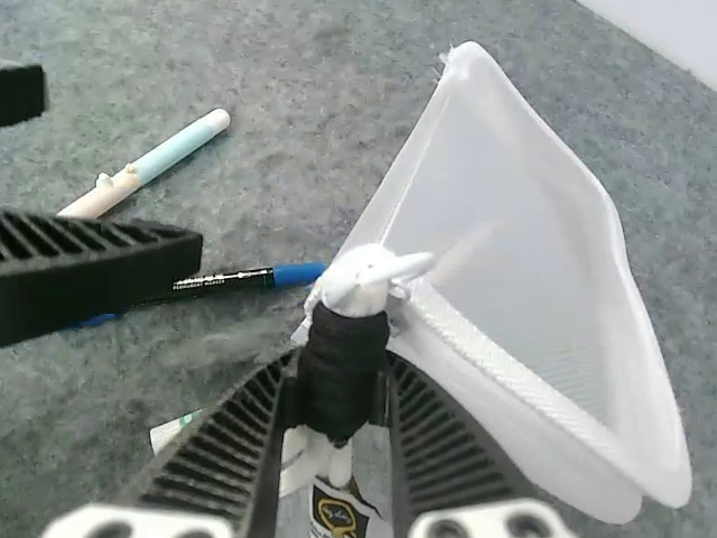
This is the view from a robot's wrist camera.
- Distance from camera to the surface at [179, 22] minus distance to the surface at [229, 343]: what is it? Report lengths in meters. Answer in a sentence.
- The depth offset of the surface at [179, 22] relative to the surface at [229, 343] is 0.117 metres.
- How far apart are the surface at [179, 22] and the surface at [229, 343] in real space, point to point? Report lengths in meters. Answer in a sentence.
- As the crow flies, the surface at [179, 22] to the surface at [229, 343] is 0.258 metres.
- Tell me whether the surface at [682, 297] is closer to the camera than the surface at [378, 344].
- Nope
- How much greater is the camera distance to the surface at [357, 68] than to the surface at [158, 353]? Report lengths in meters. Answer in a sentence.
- The depth offset of the surface at [357, 68] relative to the surface at [158, 353] is 0.130 metres.
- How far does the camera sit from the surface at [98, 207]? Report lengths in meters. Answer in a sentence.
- The range from the camera to the surface at [98, 207] is 0.274 metres.
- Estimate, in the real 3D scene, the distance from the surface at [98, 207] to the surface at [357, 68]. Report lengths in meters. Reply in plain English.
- Straight-line distance, the surface at [98, 207] to the surface at [357, 68]: 0.211 metres.
